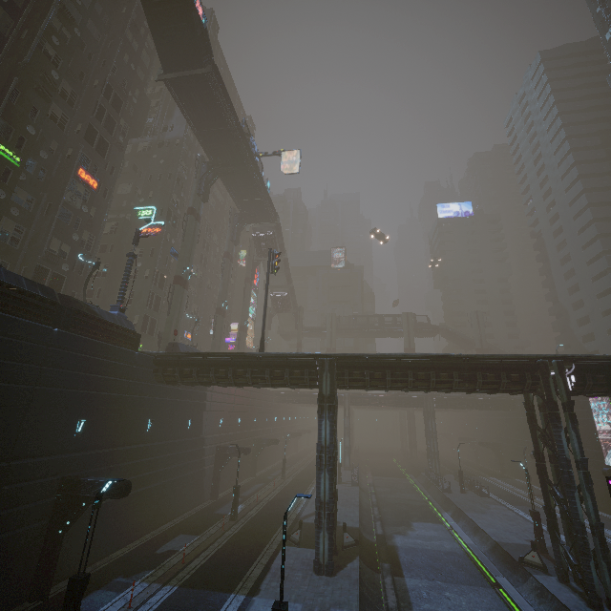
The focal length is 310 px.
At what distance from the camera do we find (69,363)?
1585 cm

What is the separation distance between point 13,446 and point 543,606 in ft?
89.4

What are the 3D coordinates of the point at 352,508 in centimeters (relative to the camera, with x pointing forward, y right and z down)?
(2944, 455, 1955)

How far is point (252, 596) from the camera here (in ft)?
48.4

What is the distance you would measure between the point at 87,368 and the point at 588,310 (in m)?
69.5

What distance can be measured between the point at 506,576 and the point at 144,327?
1518 inches

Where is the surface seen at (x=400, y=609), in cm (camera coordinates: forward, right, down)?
(1484, 461, 1477)

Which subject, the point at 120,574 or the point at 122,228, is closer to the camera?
the point at 120,574

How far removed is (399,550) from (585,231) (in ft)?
193

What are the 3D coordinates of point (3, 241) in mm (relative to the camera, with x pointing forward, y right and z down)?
(23125, -22872, -4878)

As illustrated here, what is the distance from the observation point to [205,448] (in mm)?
29703

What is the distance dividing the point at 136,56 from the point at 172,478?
45064mm

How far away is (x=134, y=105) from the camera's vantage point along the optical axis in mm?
37000

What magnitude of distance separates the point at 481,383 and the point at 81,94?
140 feet

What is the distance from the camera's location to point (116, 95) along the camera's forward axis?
32.6 m

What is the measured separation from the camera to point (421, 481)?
155 feet

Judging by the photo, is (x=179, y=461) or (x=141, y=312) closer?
(x=179, y=461)

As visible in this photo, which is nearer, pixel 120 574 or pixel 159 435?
pixel 120 574

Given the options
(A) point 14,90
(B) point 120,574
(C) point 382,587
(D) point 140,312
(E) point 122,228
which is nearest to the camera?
(B) point 120,574

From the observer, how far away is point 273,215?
49.6 m

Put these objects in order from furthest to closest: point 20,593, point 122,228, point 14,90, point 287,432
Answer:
point 287,432, point 122,228, point 14,90, point 20,593

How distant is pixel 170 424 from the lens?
80.6ft

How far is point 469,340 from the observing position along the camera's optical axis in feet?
212
